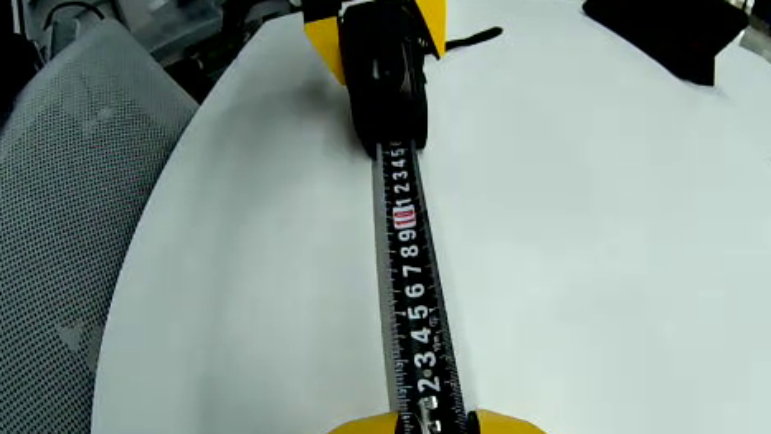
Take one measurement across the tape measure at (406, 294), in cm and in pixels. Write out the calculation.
Physical size ≈ 2.4 cm
Opposite edges: (382, 299), (439, 288)
Size in pixels = √((439 - 382)² + (299 - 288)²) = 58 px
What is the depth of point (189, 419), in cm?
11.7
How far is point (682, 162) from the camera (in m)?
0.206
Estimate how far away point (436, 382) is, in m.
0.122
